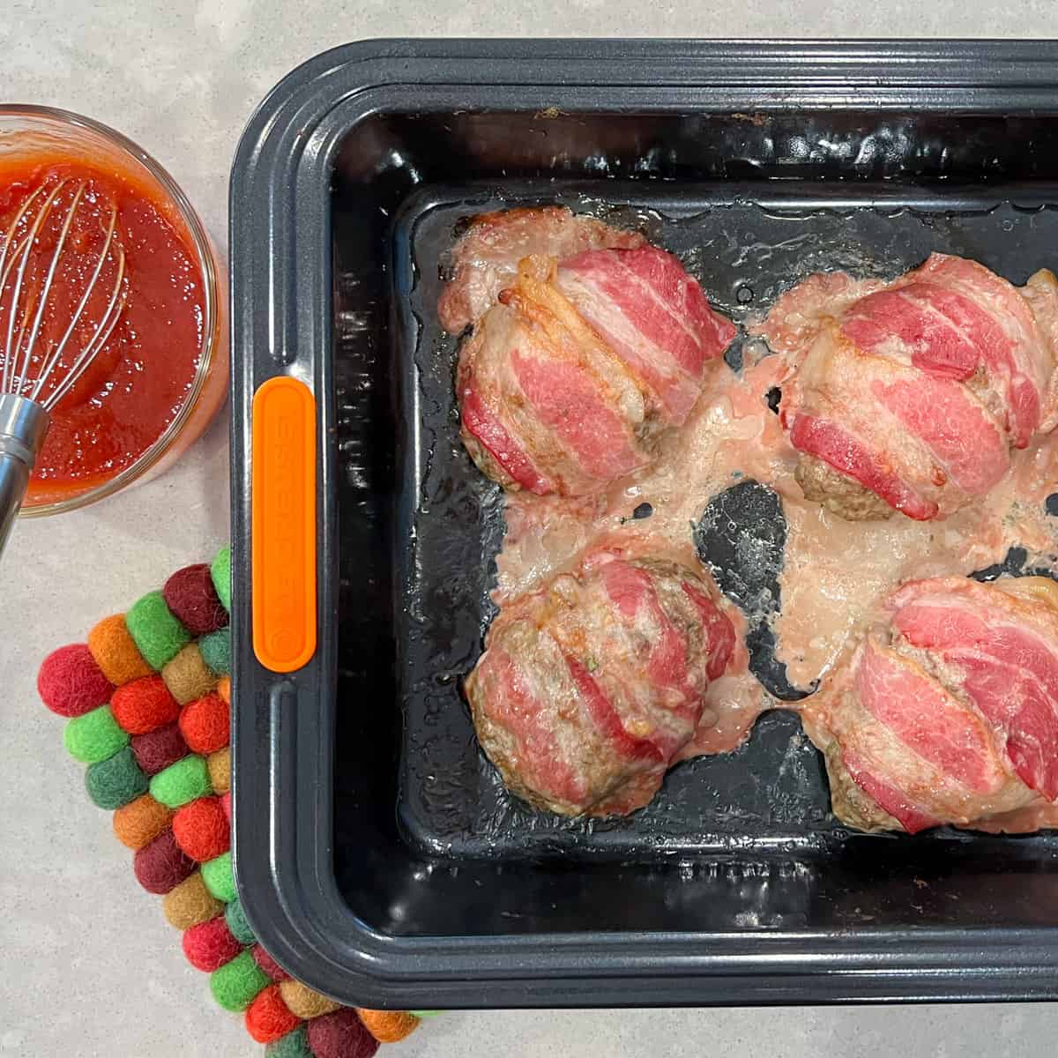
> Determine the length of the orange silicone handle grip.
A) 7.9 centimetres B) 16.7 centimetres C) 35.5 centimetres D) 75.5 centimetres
A
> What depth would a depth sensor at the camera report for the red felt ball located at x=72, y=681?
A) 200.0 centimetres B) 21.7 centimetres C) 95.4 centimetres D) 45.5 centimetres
D
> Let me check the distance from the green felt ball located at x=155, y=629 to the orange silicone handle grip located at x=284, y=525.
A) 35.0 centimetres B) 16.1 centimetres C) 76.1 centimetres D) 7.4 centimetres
D
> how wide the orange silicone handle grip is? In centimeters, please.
1.7 centimetres
